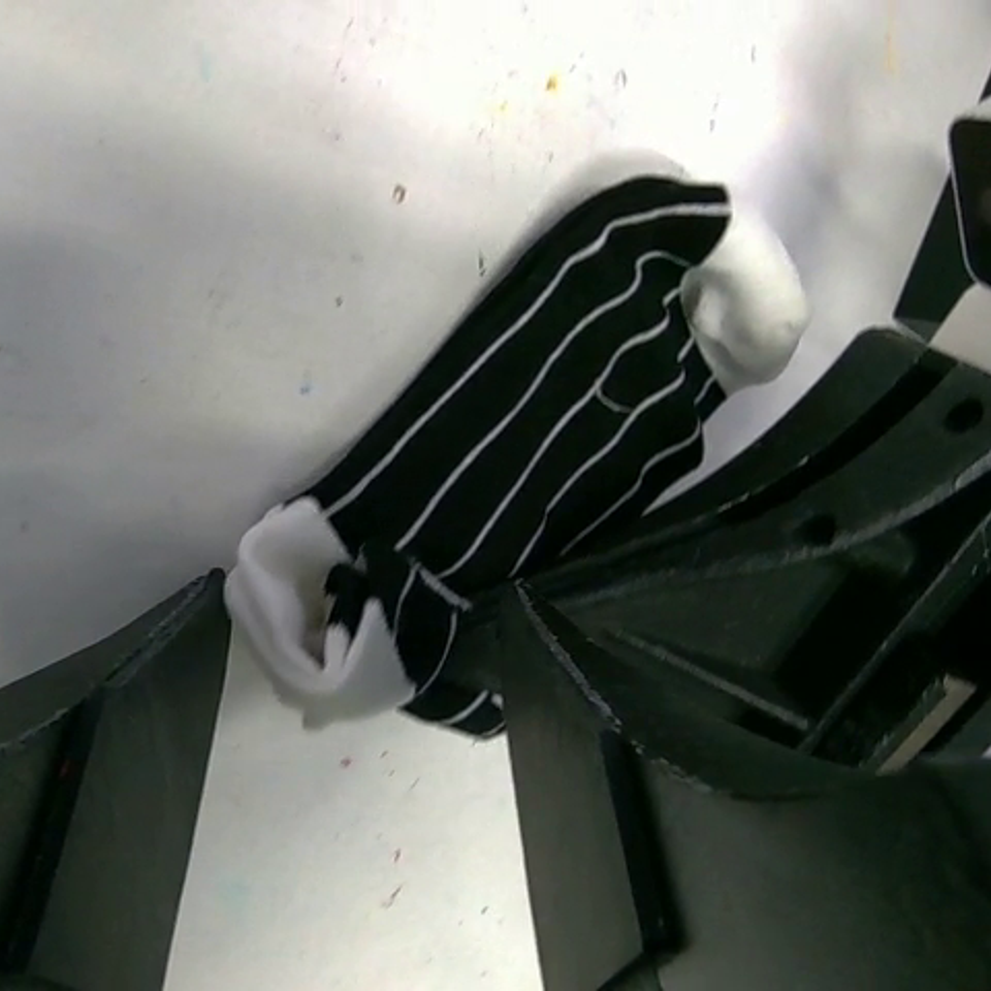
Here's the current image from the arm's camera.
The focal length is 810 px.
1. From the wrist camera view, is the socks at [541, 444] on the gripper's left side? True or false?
false
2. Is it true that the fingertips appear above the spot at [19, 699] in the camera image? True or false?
True.
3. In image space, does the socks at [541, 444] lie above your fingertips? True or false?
True.
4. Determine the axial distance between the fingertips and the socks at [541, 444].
About 4.5 centimeters along the axis.
